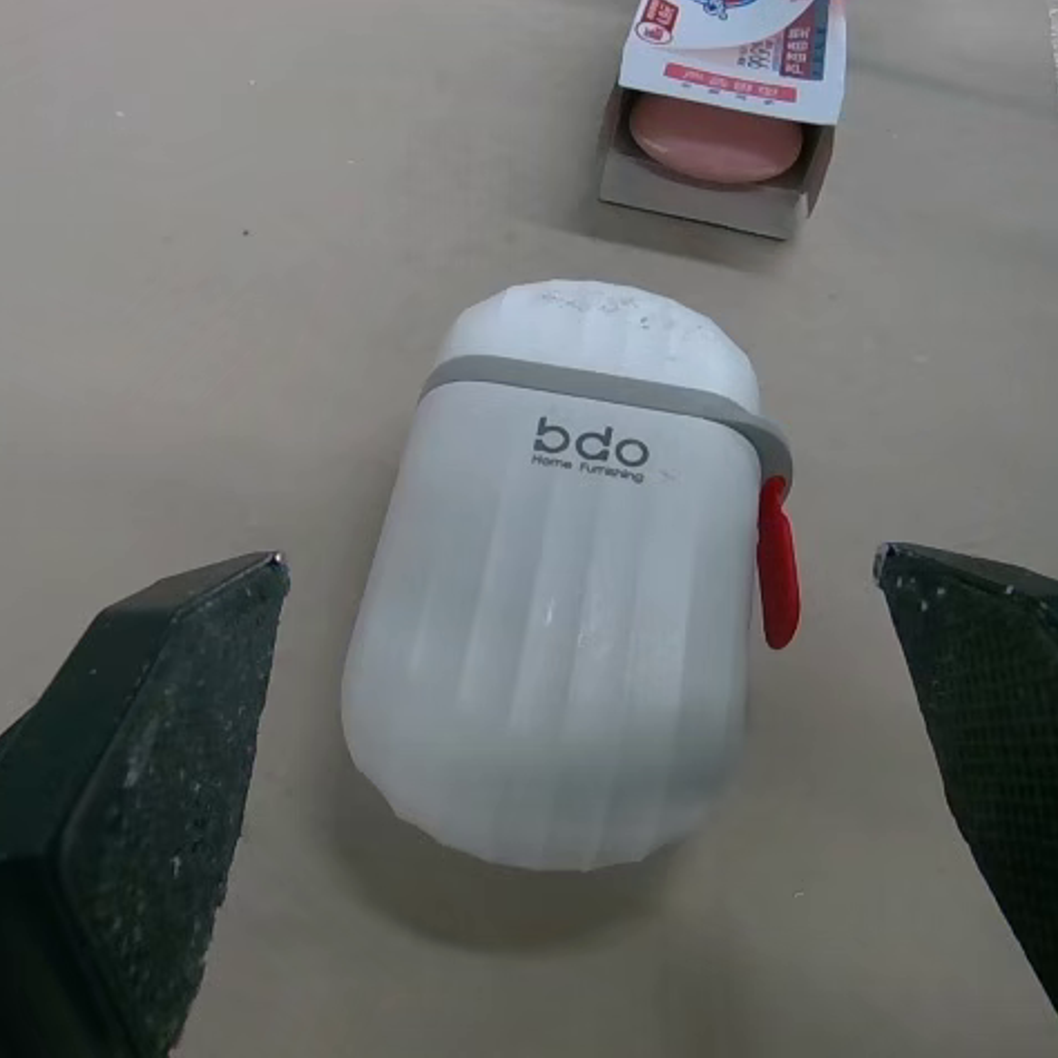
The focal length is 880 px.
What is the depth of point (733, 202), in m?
0.238
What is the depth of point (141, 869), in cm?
6.3
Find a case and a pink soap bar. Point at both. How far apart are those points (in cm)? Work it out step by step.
Case: pixel (559, 655), depth ≈ 12.5 cm
Pink soap bar: pixel (722, 141), depth ≈ 22.8 cm
Difference in the image plane ≈ 12.7 cm
Depth difference = 22.8 - 12.5 = 10.3 cm
Total distance = sqrt(difference in the image plane^2 + depth difference^2) = sqrt(12.7^2 + 10.3^2) = 16.4 cm
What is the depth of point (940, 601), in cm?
8.8
